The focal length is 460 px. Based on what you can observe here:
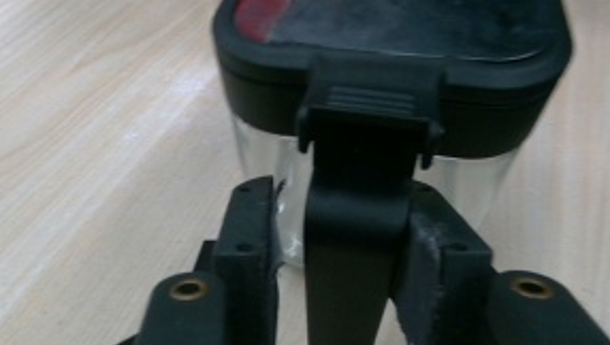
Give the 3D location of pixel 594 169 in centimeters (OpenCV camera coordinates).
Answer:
(11.5, -0.1, 18.7)

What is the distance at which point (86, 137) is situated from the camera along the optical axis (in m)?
0.199

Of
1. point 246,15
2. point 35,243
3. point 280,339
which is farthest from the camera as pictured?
point 35,243

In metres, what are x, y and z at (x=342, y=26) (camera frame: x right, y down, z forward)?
(0.006, -0.025, 0.078)

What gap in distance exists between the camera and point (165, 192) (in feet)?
0.589

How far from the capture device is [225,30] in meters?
0.082

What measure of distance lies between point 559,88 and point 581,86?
0.036ft

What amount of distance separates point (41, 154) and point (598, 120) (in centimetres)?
24.0

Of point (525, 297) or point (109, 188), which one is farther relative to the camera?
point (109, 188)

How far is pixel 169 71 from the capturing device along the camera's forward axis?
228 mm

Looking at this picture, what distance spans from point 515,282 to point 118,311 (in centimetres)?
12.5

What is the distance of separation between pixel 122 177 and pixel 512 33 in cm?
15.5

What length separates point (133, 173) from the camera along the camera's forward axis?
0.185 meters

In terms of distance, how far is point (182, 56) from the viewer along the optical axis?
235 mm

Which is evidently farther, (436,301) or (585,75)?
(585,75)

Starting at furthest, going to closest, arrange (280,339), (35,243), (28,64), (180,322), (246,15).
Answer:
(28,64), (35,243), (280,339), (246,15), (180,322)

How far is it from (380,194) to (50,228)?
143 mm

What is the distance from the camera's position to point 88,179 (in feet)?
0.602

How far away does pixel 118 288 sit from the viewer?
154 millimetres

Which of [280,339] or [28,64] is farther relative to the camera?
[28,64]

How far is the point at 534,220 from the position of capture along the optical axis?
171mm

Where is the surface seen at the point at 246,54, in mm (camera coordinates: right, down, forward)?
(-10, -20, 78)

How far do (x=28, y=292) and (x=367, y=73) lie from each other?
0.143 meters
